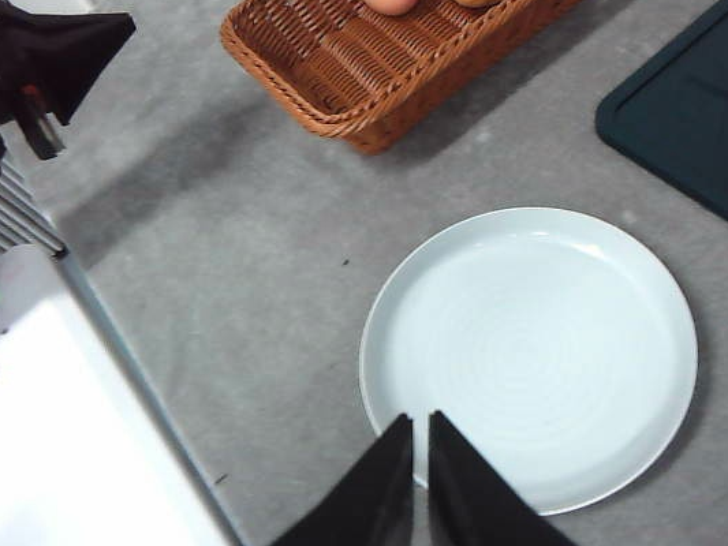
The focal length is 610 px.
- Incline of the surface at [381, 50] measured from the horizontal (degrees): 1 degree
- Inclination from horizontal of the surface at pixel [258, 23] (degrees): 76 degrees
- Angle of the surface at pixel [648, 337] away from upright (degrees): 79 degrees
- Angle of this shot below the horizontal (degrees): 54 degrees
